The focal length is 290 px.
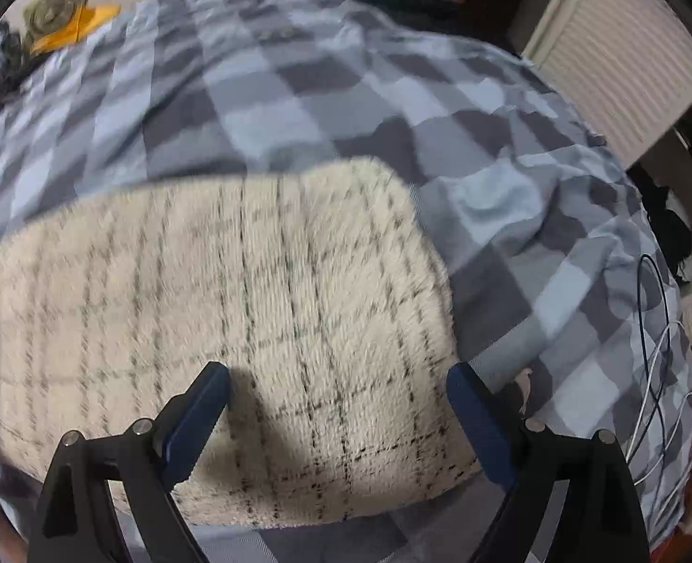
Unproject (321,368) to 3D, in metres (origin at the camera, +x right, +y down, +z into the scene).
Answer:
(-0.010, 0.036, 0.119)

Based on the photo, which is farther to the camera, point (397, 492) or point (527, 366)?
point (527, 366)

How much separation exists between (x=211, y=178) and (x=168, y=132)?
0.081 meters

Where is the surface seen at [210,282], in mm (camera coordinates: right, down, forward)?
(-67, 0, 133)

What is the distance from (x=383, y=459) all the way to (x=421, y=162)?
0.209 m

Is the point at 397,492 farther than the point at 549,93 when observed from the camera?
No

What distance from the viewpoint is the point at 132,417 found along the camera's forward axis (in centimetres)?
10.2

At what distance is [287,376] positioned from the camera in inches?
4.59

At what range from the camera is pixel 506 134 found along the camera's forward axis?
255 mm

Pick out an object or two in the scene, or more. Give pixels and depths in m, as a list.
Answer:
- cream fuzzy garment [253, 323]: 0.125 m

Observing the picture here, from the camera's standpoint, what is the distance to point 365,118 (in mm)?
223

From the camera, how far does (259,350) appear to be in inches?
4.75

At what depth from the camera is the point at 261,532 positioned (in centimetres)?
10.9

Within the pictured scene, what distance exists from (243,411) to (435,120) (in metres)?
0.281

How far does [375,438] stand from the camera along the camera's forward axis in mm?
111

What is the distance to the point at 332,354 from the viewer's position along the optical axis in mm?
121

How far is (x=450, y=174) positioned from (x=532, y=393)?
177 mm

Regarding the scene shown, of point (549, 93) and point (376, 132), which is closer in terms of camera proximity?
point (376, 132)
